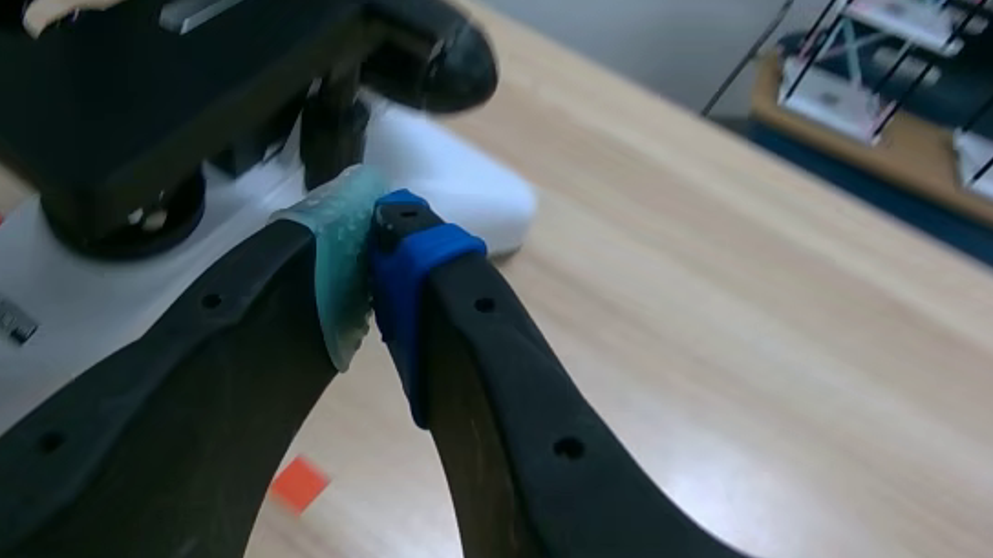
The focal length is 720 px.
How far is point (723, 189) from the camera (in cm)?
49.5
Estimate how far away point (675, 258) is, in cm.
44.2
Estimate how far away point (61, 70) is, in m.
0.197
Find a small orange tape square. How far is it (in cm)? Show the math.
Position in the image: (298, 487)
Opposite edges: (284, 502), (313, 467)
Span in the image = sqrt((313 - 284)^2 + (502 - 467)^2) = 45 px
Real span: about 1.9 cm
Depth = focal length * real span / span in the image = 720 * 1.9 / 45 = 30.4 cm
